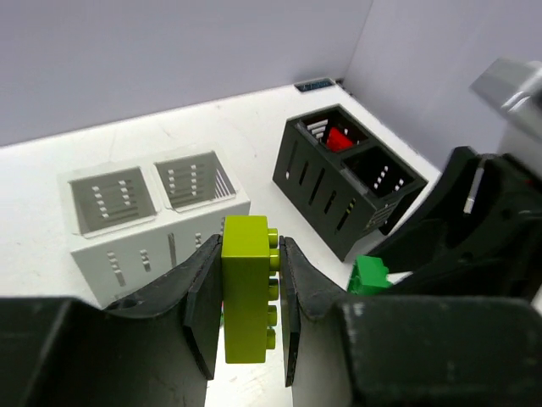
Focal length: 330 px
Length of the straight line joining the surface at (65,119) and the surface at (441,141)?
Answer: ~0.729 m
Length of the straight line joining the surface at (355,277) and the surface at (449,358)?
Answer: ~0.231 m
Length of the straight line joining the surface at (500,161) and the surface at (222,157)?
Answer: ~0.292 m
Which is further off, the surface at (105,45) or the surface at (222,157)?
Answer: The surface at (105,45), I'd say.
The surface at (355,277) is it farther from camera than the surface at (500,161)?
Answer: yes
Need depth of the surface at (65,119) from the camera.
Answer: About 0.559 m from the camera.
What is the depth value of the surface at (441,141)?
Answer: Around 0.702 m.
